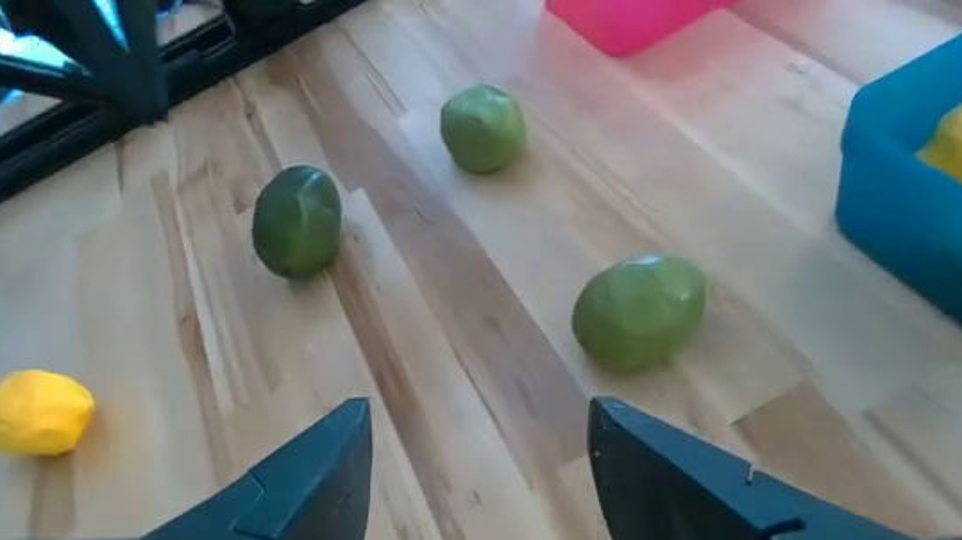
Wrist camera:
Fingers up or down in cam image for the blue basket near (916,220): Up
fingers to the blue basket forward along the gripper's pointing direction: 13 cm
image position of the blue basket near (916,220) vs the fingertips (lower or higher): Higher
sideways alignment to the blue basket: 18 cm right
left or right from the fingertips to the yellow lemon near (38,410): Left
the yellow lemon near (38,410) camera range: 31 cm
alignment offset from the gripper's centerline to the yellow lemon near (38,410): 23 cm left, 10 cm down
